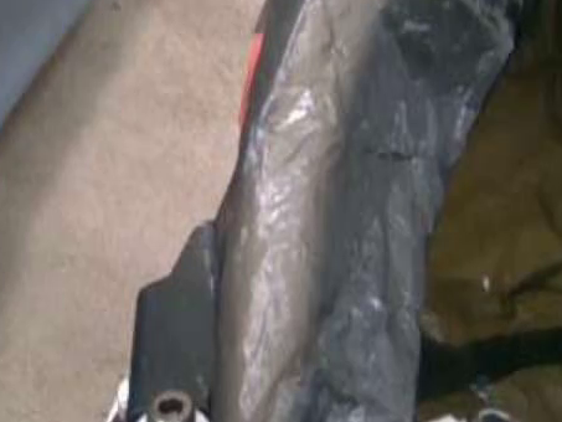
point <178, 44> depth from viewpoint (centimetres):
75.2
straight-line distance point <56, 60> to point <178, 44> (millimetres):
155
